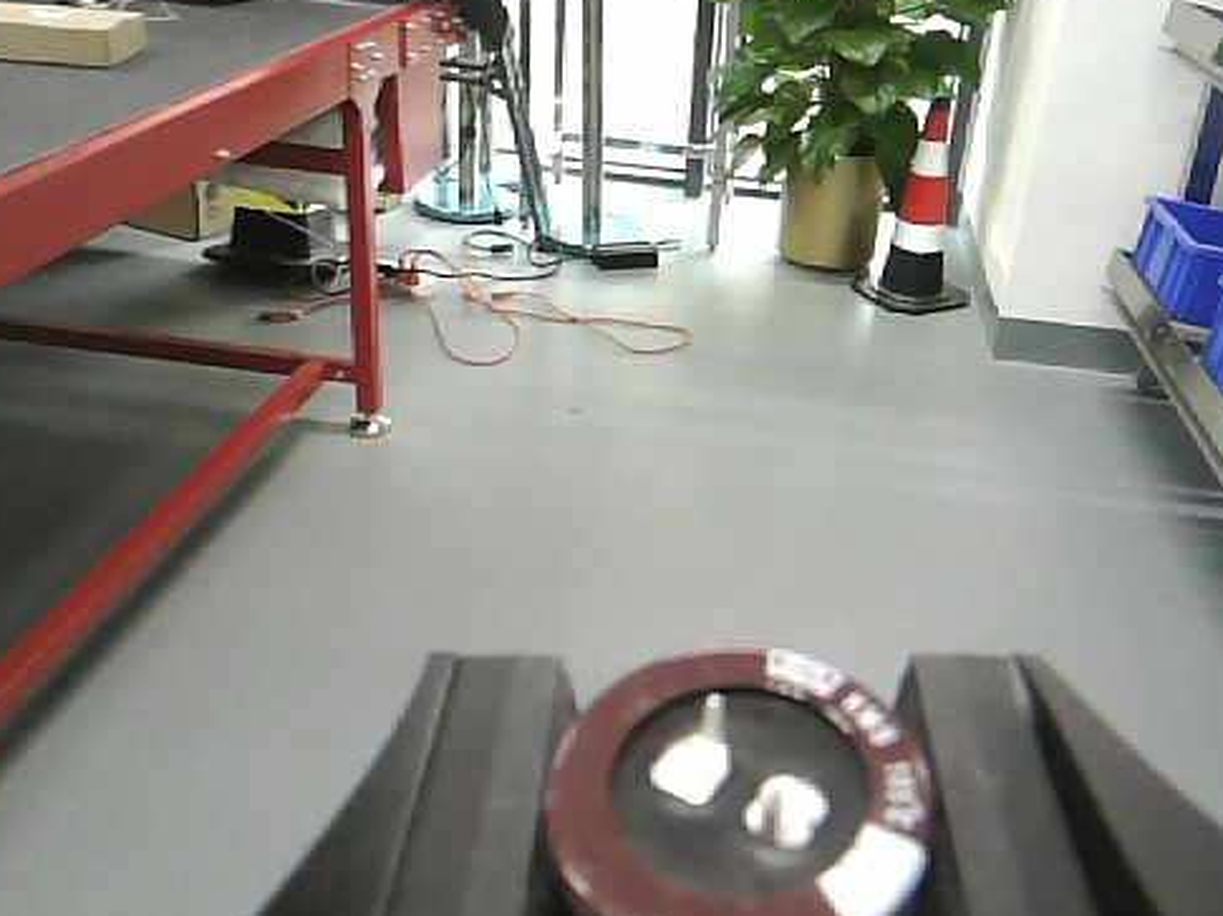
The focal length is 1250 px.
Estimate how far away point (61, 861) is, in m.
1.446
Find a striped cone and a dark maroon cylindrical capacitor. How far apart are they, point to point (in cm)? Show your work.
Striped cone: pixel (911, 283), depth ≈ 306.9 cm
Dark maroon cylindrical capacitor: pixel (737, 801), depth ≈ 9.0 cm
Difference in the image plane ≈ 55.1 cm
Depth difference = 306.9 − 9.0 = 297.9 cm
Distance = √(difference in the image plane² + depth difference²) = √(55.1² + 297.9²) = 303.0 cm
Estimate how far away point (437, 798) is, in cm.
9.2
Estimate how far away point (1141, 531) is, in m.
2.236
